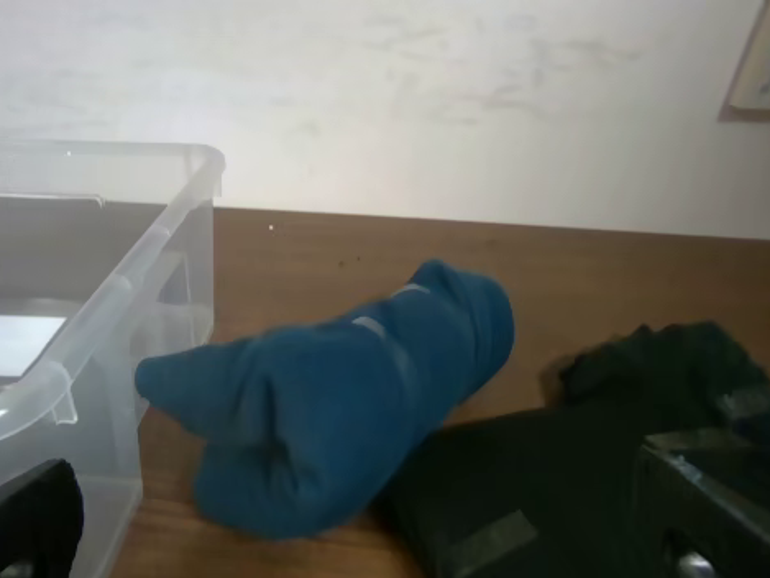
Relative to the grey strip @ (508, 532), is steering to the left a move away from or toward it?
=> away from
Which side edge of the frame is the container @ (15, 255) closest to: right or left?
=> left
